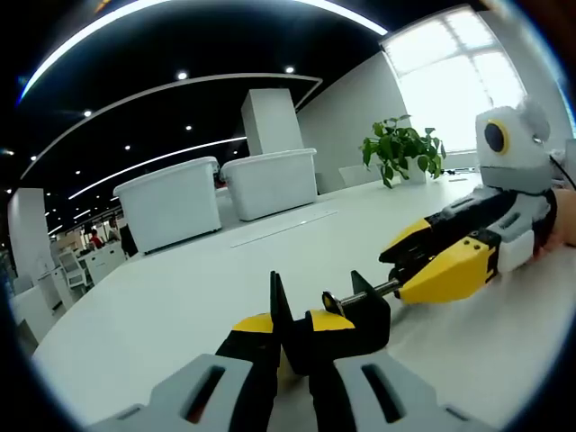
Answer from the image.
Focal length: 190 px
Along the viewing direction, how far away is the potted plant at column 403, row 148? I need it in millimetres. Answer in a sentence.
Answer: The camera is separated from the potted plant at column 403, row 148 by 649 millimeters.
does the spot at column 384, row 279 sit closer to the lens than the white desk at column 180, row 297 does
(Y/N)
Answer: Y.
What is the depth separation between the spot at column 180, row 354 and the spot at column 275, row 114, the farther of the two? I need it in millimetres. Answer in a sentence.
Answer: The spot at column 275, row 114 sits deeper in the scene than the spot at column 180, row 354, by 2768 millimeters.
